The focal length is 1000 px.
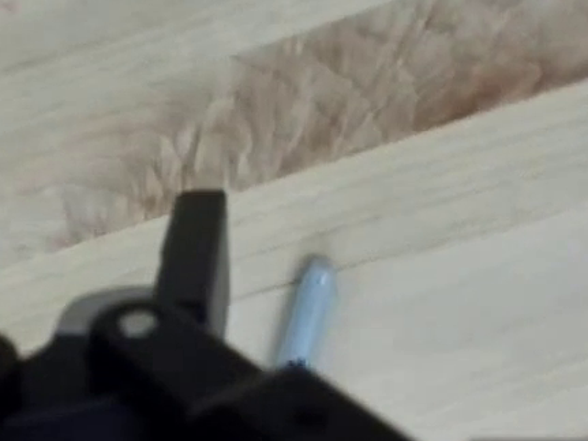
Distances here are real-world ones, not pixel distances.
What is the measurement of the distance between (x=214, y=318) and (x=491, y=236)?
192mm

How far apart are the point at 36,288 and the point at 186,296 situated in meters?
0.199

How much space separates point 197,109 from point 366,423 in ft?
0.649

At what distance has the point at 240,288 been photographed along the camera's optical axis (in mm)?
318

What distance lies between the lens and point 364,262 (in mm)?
315

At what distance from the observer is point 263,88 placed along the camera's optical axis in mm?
278

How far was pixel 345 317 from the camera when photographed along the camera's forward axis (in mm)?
328

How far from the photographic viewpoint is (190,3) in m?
0.263

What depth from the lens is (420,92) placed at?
0.282 metres

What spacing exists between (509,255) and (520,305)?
0.069 ft

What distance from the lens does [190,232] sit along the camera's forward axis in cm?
14.1

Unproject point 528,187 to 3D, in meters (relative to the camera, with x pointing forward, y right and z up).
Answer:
(0.302, 0.071, 0.010)

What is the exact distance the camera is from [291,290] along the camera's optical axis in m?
0.320

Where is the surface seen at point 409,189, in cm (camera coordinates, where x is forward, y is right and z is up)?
(30.0, 3.5, 1.0)

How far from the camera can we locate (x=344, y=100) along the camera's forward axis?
0.282 meters

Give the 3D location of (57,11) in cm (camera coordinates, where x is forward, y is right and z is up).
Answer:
(26.2, -6.3, 5.6)

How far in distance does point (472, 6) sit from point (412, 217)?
71mm
